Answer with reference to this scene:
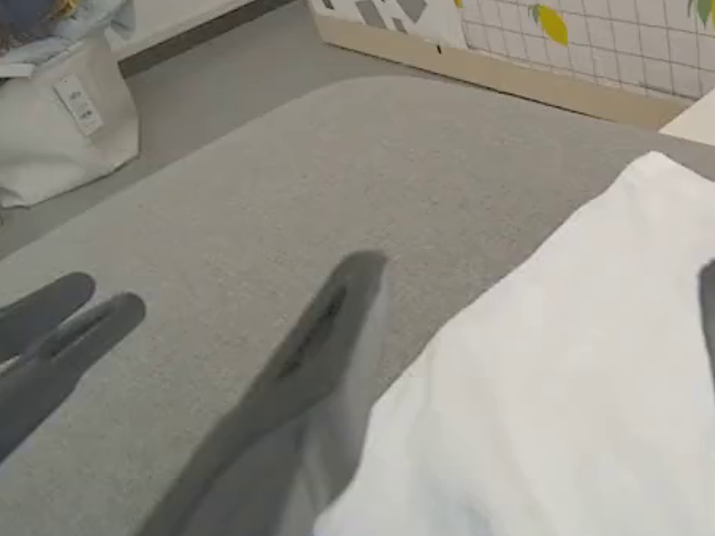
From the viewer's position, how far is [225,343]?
0.426 meters

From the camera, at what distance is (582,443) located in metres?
0.293

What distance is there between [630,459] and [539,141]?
0.272m

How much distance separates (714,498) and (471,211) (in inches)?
9.18

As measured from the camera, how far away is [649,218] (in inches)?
15.49

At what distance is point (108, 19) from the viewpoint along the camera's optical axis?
1622 millimetres

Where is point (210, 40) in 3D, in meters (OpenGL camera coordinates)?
(-0.383, 0.609, -2.172)

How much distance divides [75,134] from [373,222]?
4.162 ft

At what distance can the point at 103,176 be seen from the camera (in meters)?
1.661

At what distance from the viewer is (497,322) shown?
14.16 inches

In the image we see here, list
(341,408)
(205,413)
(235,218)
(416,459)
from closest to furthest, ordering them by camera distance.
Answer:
(341,408) → (416,459) → (205,413) → (235,218)

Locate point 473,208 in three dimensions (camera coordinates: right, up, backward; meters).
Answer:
(0.068, 0.034, -0.455)

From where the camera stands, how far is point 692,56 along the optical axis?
998mm

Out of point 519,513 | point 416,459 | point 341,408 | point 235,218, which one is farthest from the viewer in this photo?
point 235,218

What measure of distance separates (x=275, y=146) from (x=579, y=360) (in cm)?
35.4

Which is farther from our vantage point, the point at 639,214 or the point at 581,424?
the point at 639,214

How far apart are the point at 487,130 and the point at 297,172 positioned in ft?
0.449

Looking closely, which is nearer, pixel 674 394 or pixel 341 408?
pixel 341 408

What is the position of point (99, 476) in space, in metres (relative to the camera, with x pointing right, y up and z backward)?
(-0.111, -0.092, -0.383)

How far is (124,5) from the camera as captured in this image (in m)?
1.641

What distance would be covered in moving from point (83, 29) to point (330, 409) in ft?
5.359

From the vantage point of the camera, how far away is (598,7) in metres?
1.091
